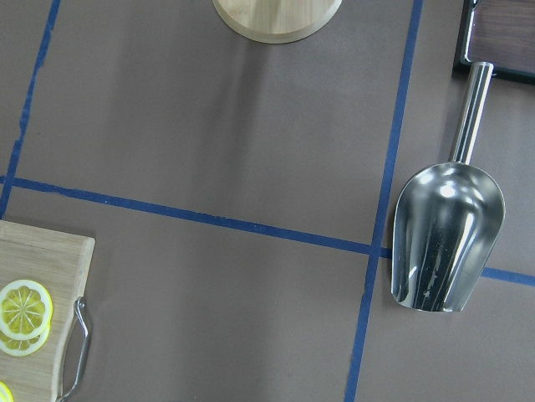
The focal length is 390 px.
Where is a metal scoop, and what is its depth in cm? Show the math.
Pixel: (448, 238)
Edge pixels: (417, 172), (505, 209)
Size in the image = √((505 − 417)² + (209 − 172)²) = 95 px
Physical size ≈ 8.4 cm
Distance = focal length × physical size / size in the image = 390 × 8.4 / 95 = 34.5 cm
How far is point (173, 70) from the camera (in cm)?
42.6
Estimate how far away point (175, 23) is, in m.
0.431
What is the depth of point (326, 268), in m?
0.397
